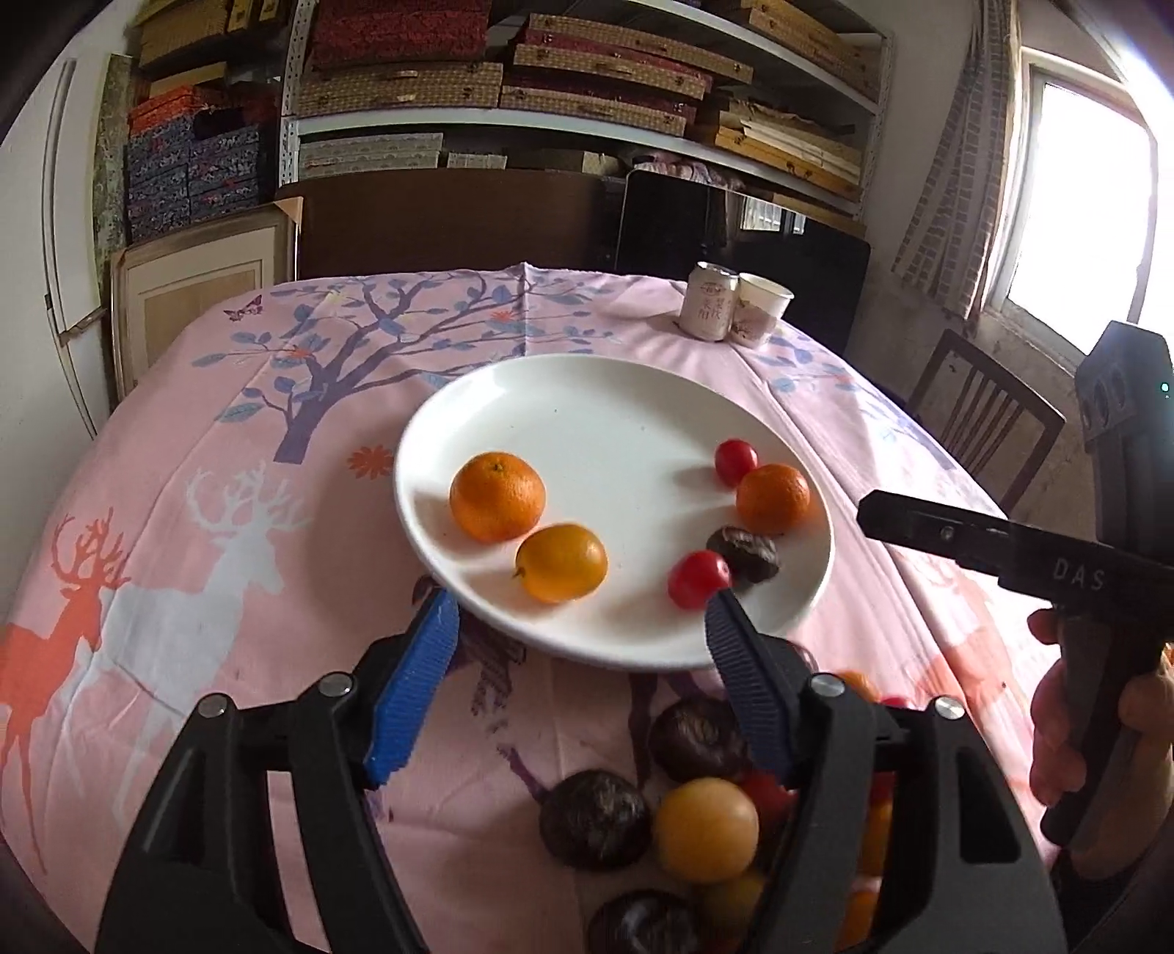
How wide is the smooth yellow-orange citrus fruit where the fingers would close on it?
Measured across, the smooth yellow-orange citrus fruit comes to 4.0 centimeters.
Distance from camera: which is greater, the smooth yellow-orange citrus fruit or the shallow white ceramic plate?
Of the smooth yellow-orange citrus fruit and the shallow white ceramic plate, the more distant from the viewpoint is the shallow white ceramic plate.
